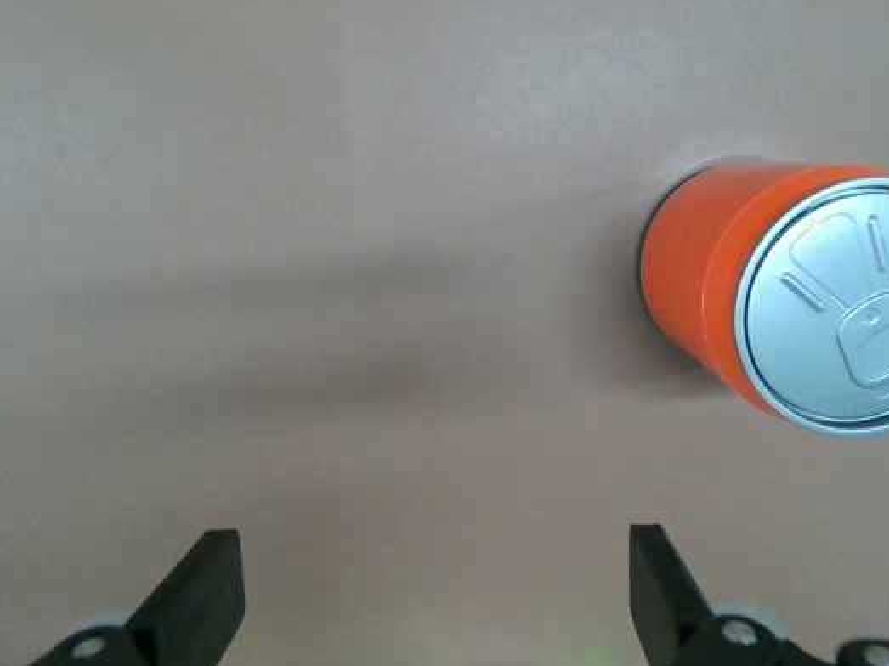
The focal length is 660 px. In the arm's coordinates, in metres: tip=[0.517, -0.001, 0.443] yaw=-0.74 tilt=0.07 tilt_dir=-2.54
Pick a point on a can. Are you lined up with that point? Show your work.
Can: pixel (828, 286)
Where the gripper would land: (471, 271)
Gap right in the picture ≈ 0.223 m
Gap up in the picture ≈ 0.017 m, after correcting for the viewing angle (in raw pixels, the point is below the landing spot)
Picture right, in the arm's axes = (cos(yaw), sin(yaw)) = (cos(-0.74), sin(-0.74)) = (0.738, -0.674)
Picture up, in the arm's axes = (-sin(yaw), cos(yaw)) = (0.674, 0.738)
Move = gap right × picture right + gap up × picture up = 0.223 × (0.738, -0.674) + 0.017 × (0.674, 0.738) = (0.176, -0.138) m
New position = tip + move = (0.517, -0.001) + (0.176, -0.138) = (0.693, -0.139) m
Length of the move = √(0.176² + (-0.138)²) = 0.224 m
Lined up (within 0.02 m)? 0.224 ≥ 0.02, so no
